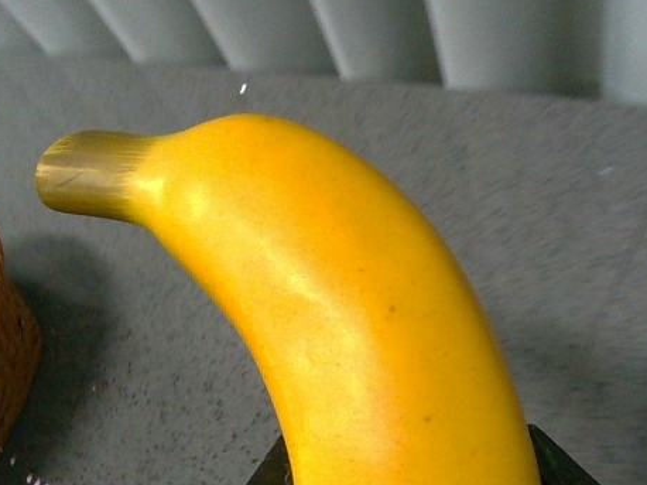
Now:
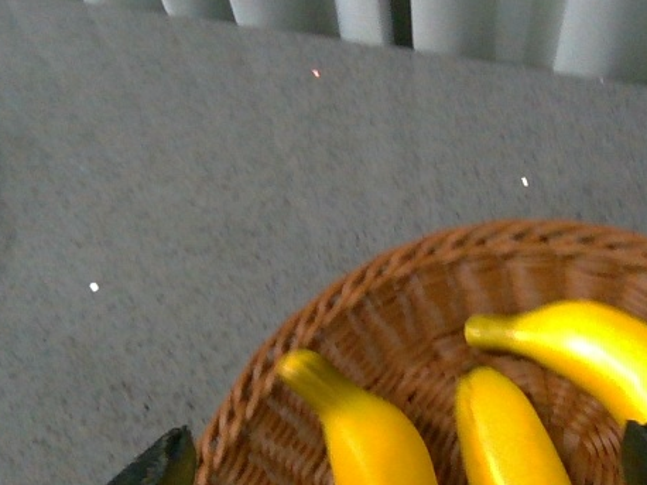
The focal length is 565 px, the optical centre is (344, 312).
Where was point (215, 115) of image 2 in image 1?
hidden
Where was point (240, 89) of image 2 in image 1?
[461, 196]
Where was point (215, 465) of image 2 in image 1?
out of view
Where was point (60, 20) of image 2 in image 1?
[196, 97]
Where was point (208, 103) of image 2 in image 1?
hidden
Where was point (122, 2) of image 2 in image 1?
[271, 64]
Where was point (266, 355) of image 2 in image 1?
out of view
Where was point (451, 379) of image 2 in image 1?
out of view
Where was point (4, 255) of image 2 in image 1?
out of view
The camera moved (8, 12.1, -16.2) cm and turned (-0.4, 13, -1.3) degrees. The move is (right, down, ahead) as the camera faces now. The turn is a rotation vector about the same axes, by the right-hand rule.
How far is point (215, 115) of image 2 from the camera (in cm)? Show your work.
Match in image 1: hidden, so can't triangulate
Depth by eye: about 44.7 cm
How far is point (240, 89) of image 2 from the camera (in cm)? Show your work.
Match in image 1: (461, 196)
Lens distortion: small
Corrected for the turn = (461, 196) rotated by (0.4, -13, 1.3) degrees = (334, 196)
Parallax in y = 196 - 89 = 107 px
Pixels from centre = 196 - 312 = -116 px
Depth = (focal length * move down - pixels from centre * move ahead) / parallax = (565 * 12.1 - (-116) * (-16.2)) / 107 = (6836.5 - 1879.2) / 107 = 4957.3 / 107 = 46.3 cm
